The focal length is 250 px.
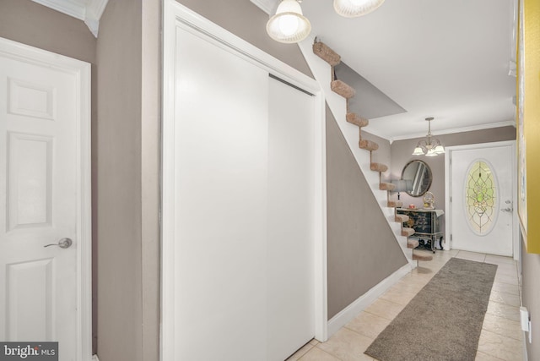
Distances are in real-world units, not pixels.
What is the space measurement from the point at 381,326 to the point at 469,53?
260cm

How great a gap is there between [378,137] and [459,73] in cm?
286

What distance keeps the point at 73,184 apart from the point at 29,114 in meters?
0.48

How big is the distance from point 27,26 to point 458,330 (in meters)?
3.87

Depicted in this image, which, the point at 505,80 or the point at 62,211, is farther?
the point at 505,80

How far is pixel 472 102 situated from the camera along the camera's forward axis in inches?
138

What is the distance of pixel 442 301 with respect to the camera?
2.66 metres

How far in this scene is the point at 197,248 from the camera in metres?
1.21

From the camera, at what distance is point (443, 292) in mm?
2871

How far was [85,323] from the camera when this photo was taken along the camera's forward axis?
1.67m

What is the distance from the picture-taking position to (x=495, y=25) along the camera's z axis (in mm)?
1878

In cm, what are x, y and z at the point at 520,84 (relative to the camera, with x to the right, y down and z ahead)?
(95, -36, 94)

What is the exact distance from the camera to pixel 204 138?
124 cm

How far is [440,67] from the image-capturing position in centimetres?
252

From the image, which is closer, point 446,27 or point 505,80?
point 446,27

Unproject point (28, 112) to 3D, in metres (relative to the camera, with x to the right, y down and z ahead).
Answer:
(-1.47, -0.41, 1.50)

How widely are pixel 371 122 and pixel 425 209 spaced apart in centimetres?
210

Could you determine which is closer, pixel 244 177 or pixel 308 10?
pixel 244 177

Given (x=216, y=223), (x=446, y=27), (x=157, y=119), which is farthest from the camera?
(x=446, y=27)

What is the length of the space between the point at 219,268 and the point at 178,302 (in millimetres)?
246

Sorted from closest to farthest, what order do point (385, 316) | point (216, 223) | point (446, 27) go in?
point (216, 223)
point (446, 27)
point (385, 316)

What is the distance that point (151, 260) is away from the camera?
41.9 inches

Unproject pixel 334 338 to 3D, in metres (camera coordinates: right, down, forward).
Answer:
(0.53, 1.29, 2.02)
